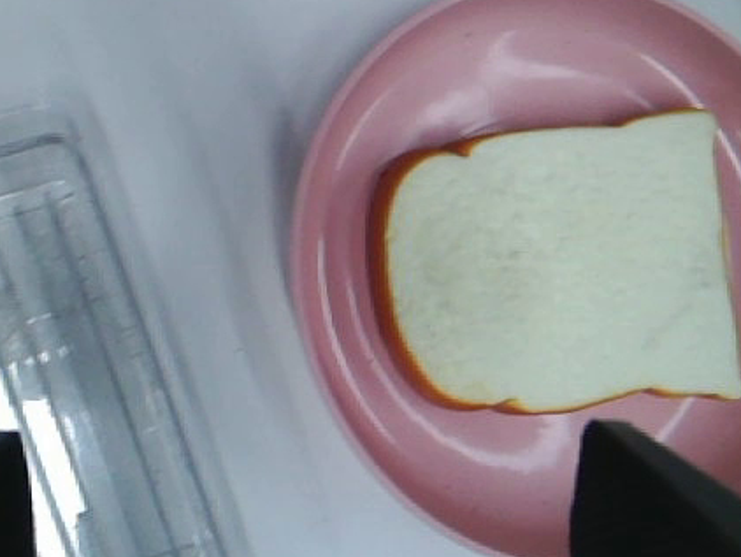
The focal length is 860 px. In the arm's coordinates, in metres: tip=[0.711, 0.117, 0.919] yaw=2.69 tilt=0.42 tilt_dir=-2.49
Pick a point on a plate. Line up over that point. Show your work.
Plate: at (536, 50)
Spot straight below the gripper: (182, 350)
Gap right in the picture ≈ 0.130 m
Gap up in the picture ≈ 0.114 m
Picture right, in the arm's axes = (cos(yaw), sin(yaw)) = (cos(2.69), sin(2.69)) = (-0.900, 0.436)
Picture up, in the arm's axes = (-sin(yaw), cos(yaw)) = (-0.436, -0.900)
Move = gap right × picture right + gap up × picture up = 0.130 × (-0.900, 0.436) + 0.114 × (-0.436, -0.900) = (-0.167, -0.046) m
Goal = tip + move = (0.711, 0.117) + (-0.167, -0.046) = (0.544, 0.071) m
Distance to move = √((-0.167)² + (-0.046)²) = 0.173 m
Lined up before moving (within 0.02 m)? 0.173 ≥ 0.02, so no
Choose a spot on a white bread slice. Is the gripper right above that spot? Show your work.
White bread slice: at (552, 274)
Spot straight below the gripper: (182, 350)
Gap right in the picture ≈ 0.127 m
Gap up in the picture ≈ 0.029 m
Picture right, in the arm's axes = (cos(yaw), sin(yaw)) = (cos(2.69), sin(2.69)) = (-0.900, 0.436)
Picture up, in the arm's axes = (-sin(yaw), cos(yaw)) = (-0.436, -0.900)
Move = gap right × picture right + gap up × picture up = 0.127 × (-0.900, 0.436) + 0.029 × (-0.436, -0.900) = (-0.127, 0.029) m
Goal = tip + move = (0.711, 0.117) + (-0.127, 0.029) = (0.584, 0.146) m
Distance to move = √((-0.127)² + 0.029²) = 0.130 m
Lined up (within 0.02 m)? 0.130 ≥ 0.02, so no
